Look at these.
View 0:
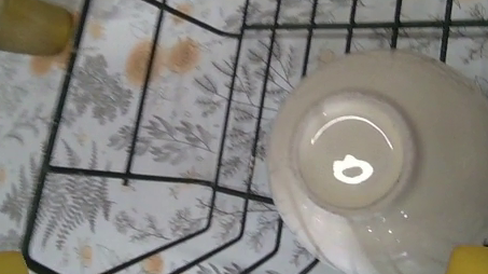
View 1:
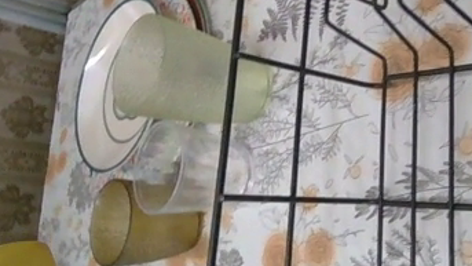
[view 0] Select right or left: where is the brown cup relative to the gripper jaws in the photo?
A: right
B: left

B

